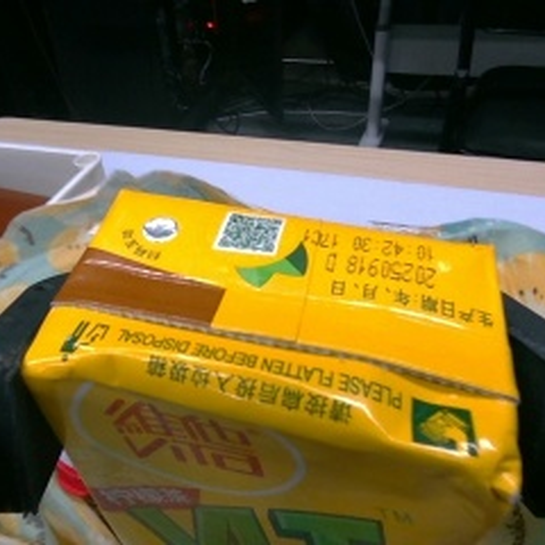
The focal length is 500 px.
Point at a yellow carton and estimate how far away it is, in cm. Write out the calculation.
Position in the image: (269, 380)
Endpoints: (23, 367), (509, 367)
Apparent size = 509 - 23 = 486 px
Real size ≈ 6.5 cm
Distance = focal length · real size / apparent size = 500 · 6.5 / 486 = 6.7 cm
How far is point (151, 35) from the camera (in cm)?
149.6
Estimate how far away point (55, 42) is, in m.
1.478
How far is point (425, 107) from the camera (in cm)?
190.0
